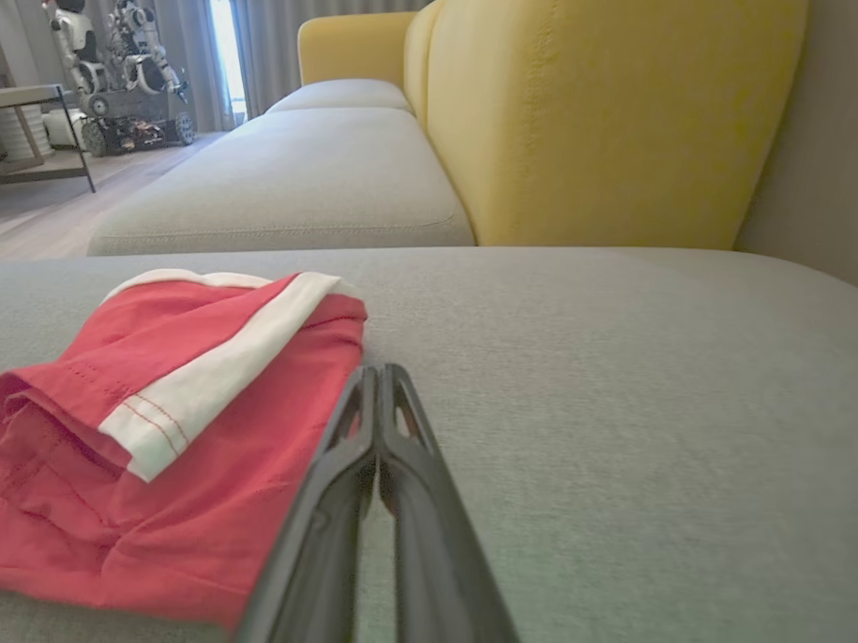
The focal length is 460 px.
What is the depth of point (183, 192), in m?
0.692
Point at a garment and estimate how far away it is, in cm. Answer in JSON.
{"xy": [153, 435], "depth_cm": 15.4}
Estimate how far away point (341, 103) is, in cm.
165.4
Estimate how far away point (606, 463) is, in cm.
20.3
